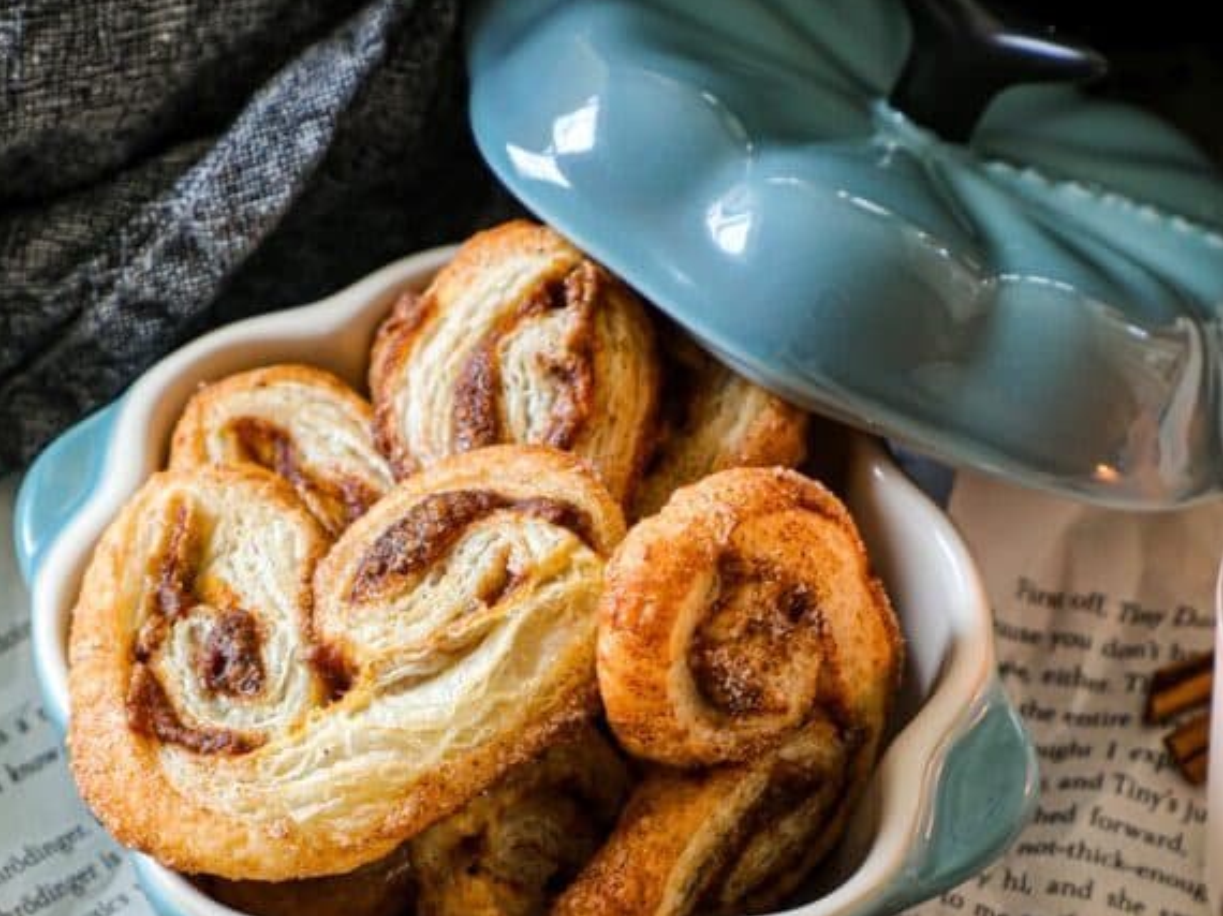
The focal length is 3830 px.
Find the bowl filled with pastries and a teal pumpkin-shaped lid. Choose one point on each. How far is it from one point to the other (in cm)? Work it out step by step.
Bowl filled with pastries: pixel (509, 676), depth: about 41.3 cm
Teal pumpkin-shaped lid: pixel (891, 202), depth: about 44.8 cm
Difference across the image: about 7.2 cm
Depth difference = 44.8 - 41.3 = 3.5 cm
Distance = sqrt(difference across the image^2 + depth difference^2) = sqrt(7.2^2 + 3.5^2) = 8.0 cm
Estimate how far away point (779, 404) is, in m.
0.46
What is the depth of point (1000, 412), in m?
0.45
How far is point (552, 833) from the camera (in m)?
0.44
